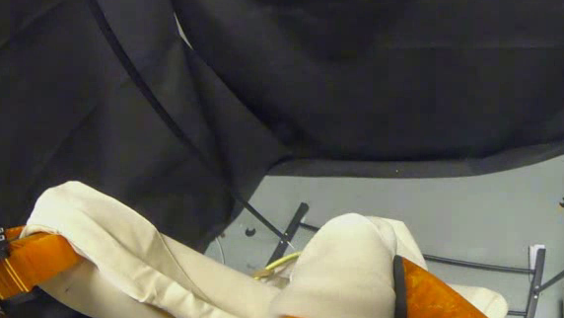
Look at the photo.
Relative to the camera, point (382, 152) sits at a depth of forty-eight inches.
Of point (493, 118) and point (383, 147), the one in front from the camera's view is point (493, 118).
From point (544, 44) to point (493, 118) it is fourteen inches.
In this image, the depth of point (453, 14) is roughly twenty-seven inches.
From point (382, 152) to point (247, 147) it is twenty-two inches.
